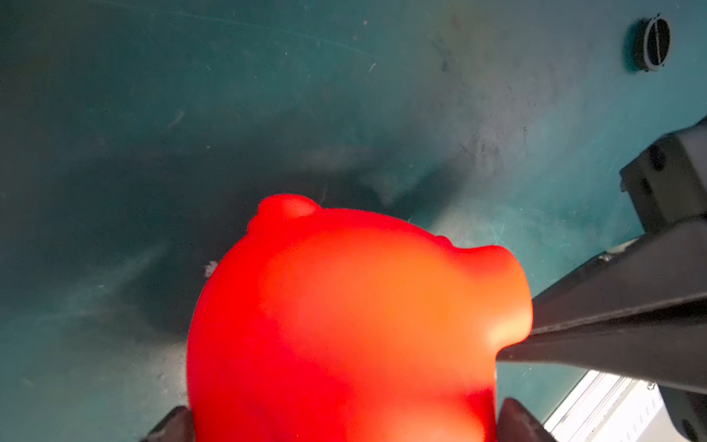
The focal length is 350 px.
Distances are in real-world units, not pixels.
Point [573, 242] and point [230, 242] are 23.6 cm apart.
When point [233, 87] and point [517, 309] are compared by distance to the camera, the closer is point [517, 309].
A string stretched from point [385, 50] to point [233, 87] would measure 7.3 cm.
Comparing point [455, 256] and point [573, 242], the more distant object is point [573, 242].
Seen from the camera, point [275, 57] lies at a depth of 13.9 cm.
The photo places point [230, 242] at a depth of 14.9 cm.
